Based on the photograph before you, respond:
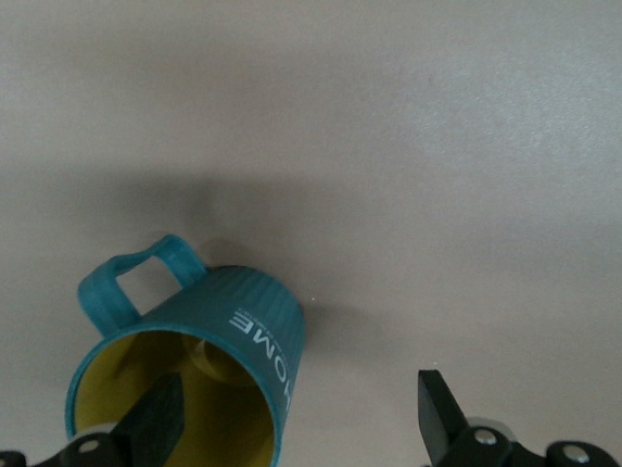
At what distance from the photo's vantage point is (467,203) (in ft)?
0.732

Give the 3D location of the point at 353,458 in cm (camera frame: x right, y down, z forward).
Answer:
(2.6, 13.9, 25.8)

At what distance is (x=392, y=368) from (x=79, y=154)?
0.216 metres

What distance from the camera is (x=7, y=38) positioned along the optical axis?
23.0 cm

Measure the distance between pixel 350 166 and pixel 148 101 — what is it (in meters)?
0.115

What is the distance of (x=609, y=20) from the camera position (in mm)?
200

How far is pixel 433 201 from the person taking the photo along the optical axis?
0.225 m

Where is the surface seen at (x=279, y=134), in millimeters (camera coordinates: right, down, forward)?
(-17, -53, 226)

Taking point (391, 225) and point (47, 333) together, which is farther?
point (47, 333)

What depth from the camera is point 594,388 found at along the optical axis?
0.772ft

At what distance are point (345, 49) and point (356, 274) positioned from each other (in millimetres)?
120

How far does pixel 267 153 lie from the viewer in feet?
0.751

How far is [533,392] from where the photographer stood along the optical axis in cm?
23.9

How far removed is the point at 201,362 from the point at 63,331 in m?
0.089

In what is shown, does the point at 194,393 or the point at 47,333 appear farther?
the point at 47,333

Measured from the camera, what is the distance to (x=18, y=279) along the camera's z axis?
25.6cm

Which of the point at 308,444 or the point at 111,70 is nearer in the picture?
the point at 111,70

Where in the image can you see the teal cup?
[212,351]
